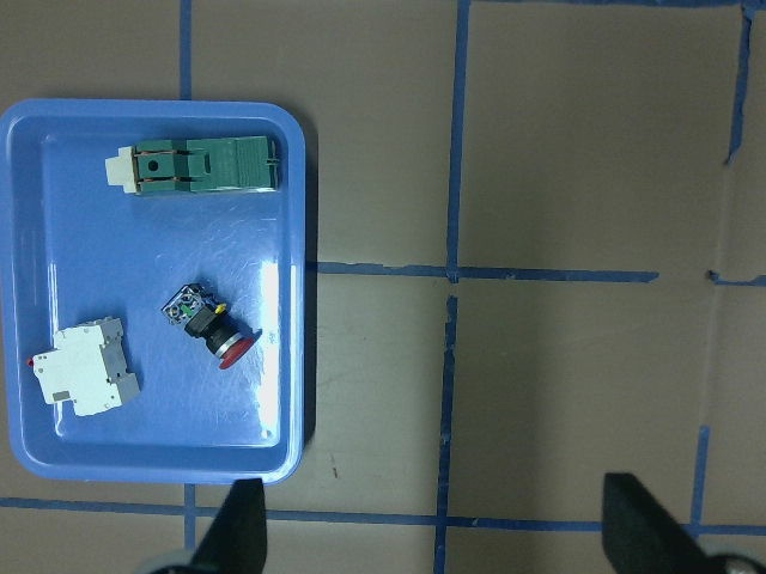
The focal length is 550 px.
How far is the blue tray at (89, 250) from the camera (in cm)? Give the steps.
True size ≈ 33.4 cm
Opposite edges: (152, 102), (152, 481)
Size in pixels = 481 − 102 = 379 px
Depth = focal length × true size / size in pixels = 550 × 33.4 / 379 = 48.5 cm
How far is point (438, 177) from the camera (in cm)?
49.1
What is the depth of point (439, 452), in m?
0.520
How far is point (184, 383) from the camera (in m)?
0.516
